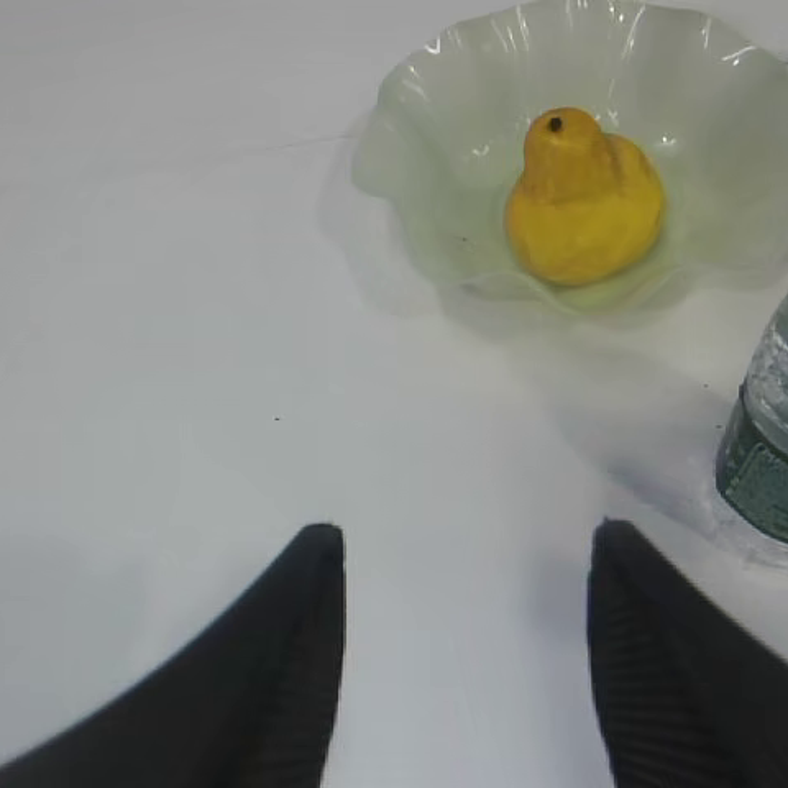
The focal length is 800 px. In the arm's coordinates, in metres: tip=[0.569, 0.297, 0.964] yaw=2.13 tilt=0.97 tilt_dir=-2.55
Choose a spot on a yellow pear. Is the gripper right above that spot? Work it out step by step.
Yellow pear: pixel (586, 201)
Going straight down, the gripper lands at: (483, 780)
Offset right in the picture ≈ 0.050 m
Offset up in the picture ≈ 0.219 m
Picture right, in the arm's axes = (cos(yaw), sin(yaw)) = (cos(2.13), sin(2.13)) = (-0.531, 0.848)
Picture up, in the arm's axes = (-sin(yaw), cos(yaw)) = (-0.848, -0.531)
Move = offset right × picture right + offset up × picture up = 0.050 × (-0.531, 0.848) + 0.219 × (-0.848, -0.531) = (-0.212, -0.074) m
Target = tip + move = (0.569, 0.297) + (-0.212, -0.074) = (0.357, 0.223) m
Length of the move = √((-0.212)² + (-0.074)²) = 0.225 m
Lined up (within 0.02 m)? 0.225 ≥ 0.02, so no
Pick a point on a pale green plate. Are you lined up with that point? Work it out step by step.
Pale green plate: pixel (733, 135)
Going straight down, the gripper lands at: (483, 780)
Offset right in the picture ≈ 0.132 m
Offset up in the picture ≈ 0.292 m
Picture right, in the arm's axes = (cos(yaw), sin(yaw)) = (cos(2.13), sin(2.13)) = (-0.531, 0.848)
Picture up, in the arm's axes = (-sin(yaw), cos(yaw)) = (-0.848, -0.531)
Move = offset right × picture right + offset up × picture up = 0.132 × (-0.531, 0.848) + 0.292 × (-0.848, -0.531) = (-0.318, -0.043) m
Target = tip + move = (0.569, 0.297) + (-0.318, -0.043) = (0.251, 0.254) m
Length of the move = √((-0.318)² + (-0.043)²) = 0.321 m
Lined up (within 0.02 m)? 0.321 ≥ 0.02, so no
